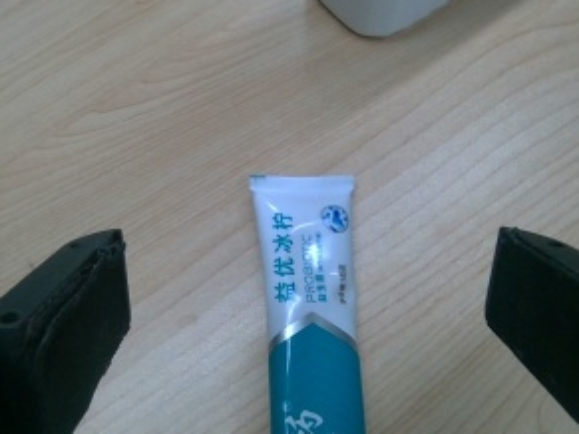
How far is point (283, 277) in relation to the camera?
0.167 m

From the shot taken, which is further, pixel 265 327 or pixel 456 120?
pixel 456 120

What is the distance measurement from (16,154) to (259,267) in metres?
0.145

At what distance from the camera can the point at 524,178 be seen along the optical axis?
0.641ft

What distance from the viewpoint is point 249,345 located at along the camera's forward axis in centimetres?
17.9

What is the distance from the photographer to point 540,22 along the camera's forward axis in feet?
0.729

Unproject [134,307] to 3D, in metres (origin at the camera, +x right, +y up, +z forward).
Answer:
(-0.069, -0.040, 0.187)

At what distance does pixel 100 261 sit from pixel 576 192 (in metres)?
0.194

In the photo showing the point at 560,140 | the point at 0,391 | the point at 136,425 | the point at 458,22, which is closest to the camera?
the point at 0,391

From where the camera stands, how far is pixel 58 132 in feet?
0.728

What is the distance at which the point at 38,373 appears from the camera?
0.198 feet

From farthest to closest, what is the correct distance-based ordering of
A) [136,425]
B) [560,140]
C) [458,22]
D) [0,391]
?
[458,22], [560,140], [136,425], [0,391]

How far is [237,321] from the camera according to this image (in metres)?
0.183

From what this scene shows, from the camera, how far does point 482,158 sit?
0.656ft

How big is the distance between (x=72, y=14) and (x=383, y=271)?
22.9cm

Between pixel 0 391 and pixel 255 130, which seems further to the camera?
pixel 255 130

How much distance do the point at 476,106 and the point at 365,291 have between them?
4.07 inches

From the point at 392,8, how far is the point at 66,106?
17.4 centimetres

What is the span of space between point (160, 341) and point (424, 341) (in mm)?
110

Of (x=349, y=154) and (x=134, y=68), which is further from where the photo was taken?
(x=134, y=68)

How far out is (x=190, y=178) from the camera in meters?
0.208

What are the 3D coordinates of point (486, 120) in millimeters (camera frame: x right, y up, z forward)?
(91, 45, 206)

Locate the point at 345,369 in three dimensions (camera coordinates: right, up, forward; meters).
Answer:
(0.020, -0.055, 0.156)
